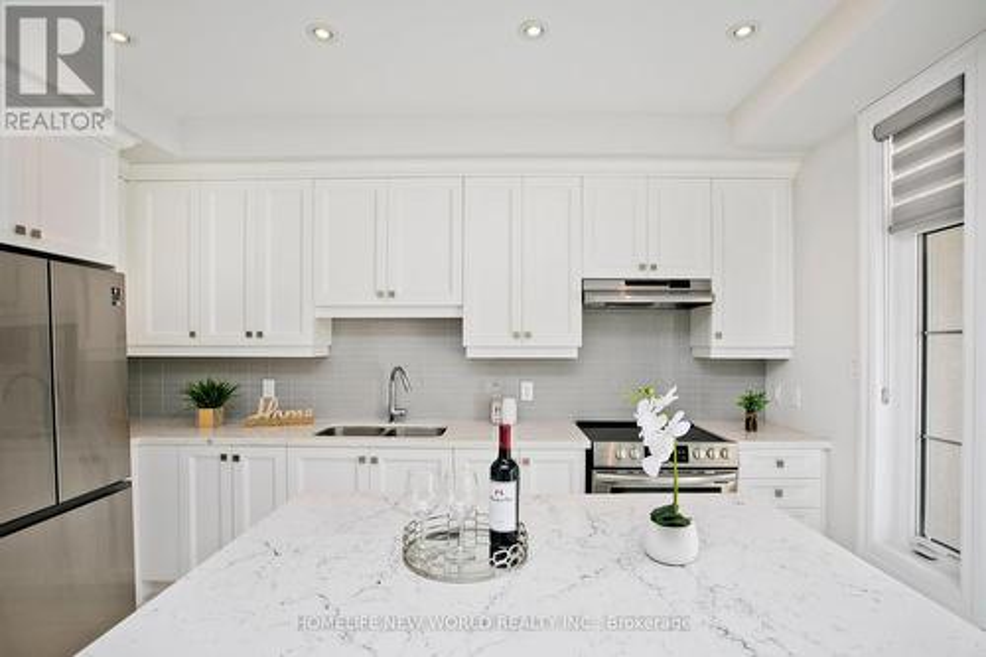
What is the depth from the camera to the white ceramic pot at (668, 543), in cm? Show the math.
Edge pixels: (643, 543), (699, 543)
True span across the line of sight ≈ 12.5 cm
Apparent span = 699 - 643 = 56 px
Focal length ≈ 530 px
Distance = focal length · true span / apparent span = 530 · 12.5 / 56 = 118.3 cm
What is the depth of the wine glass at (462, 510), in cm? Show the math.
Edge pixels: (463, 468), (471, 563)
True span across the line of sight ≈ 22.2 cm
Apparent span = √((471 - 463)² + (563 - 468)²) = 95 px
Distance = focal length · true span / apparent span = 530 · 22.2 / 95 = 123.9 cm
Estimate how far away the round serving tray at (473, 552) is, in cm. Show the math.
Edge pixels: (400, 548), (529, 548)
True span across the line of sight ≈ 29.5 cm
Apparent span = 529 - 400 = 129 px
Distance = focal length · true span / apparent span = 530 · 29.5 / 129 = 121.2 cm
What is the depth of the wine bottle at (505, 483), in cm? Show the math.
Edge pixels: (505, 422), (505, 559)
True span across the line of sight ≈ 30.1 cm
Apparent span = 559 - 422 = 137 px
Distance = focal length · true span / apparent span = 530 · 30.1 / 137 = 116.4 cm
